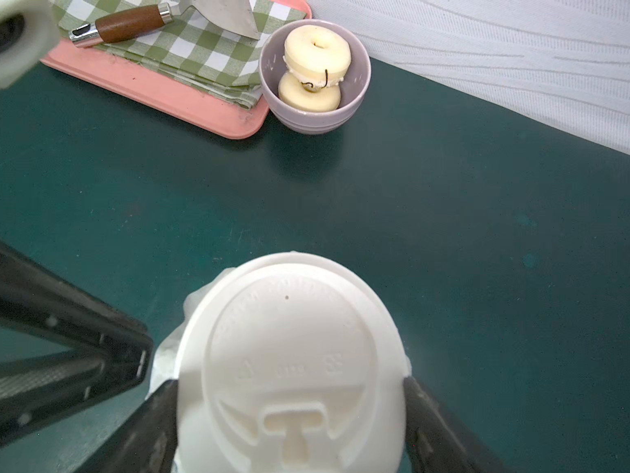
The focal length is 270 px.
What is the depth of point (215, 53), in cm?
36.5
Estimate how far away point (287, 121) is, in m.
0.303
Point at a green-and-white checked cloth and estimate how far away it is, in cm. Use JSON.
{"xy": [197, 53], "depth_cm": 36.4}
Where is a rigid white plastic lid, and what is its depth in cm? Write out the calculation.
Position in the image: (292, 365)
Opposite edges: (176, 371), (409, 371)
Size in pixels = 409 - 176 = 233 px
Actual size: about 8.0 cm
Depth = focal length * actual size / size in pixels = 270 * 8.0 / 233 = 9.3 cm
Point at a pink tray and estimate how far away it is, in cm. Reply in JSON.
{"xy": [107, 70], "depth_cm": 35.3}
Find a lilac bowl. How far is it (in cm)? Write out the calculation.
Position in the image: (311, 123)
Opposite edges: (290, 128), (333, 23)
Size in pixels = sqrt((333 - 290)^2 + (128 - 23)^2) = 113 px
Actual size: about 12.1 cm
Depth = focal length * actual size / size in pixels = 270 * 12.1 / 113 = 28.9 cm
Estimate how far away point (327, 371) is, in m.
0.092
